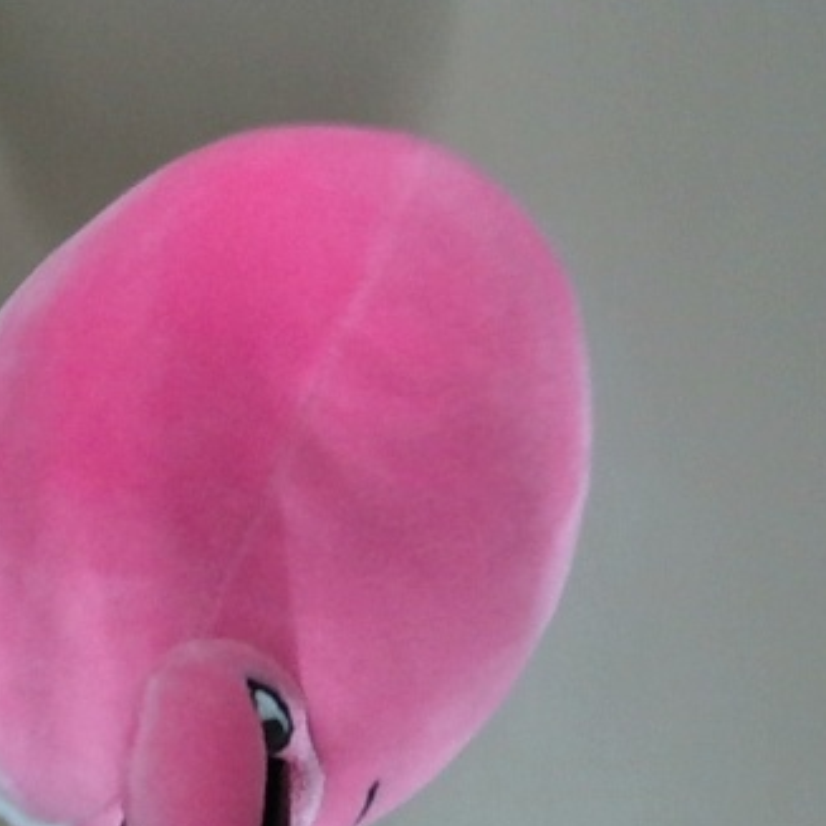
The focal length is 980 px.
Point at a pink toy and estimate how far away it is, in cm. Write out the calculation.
Position in the image: (258, 453)
Endpoints: (14, 824), (490, 183)
Size in the image = sqrt((490 - 14)^2 + (824 - 183)^2) = 798 px
True size ≈ 14.0 cm
Depth = focal length * true size / size in the image = 980 * 14.0 / 798 = 17.2 cm
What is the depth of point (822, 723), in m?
0.455
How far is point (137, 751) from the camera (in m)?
0.132
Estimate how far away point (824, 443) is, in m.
0.377
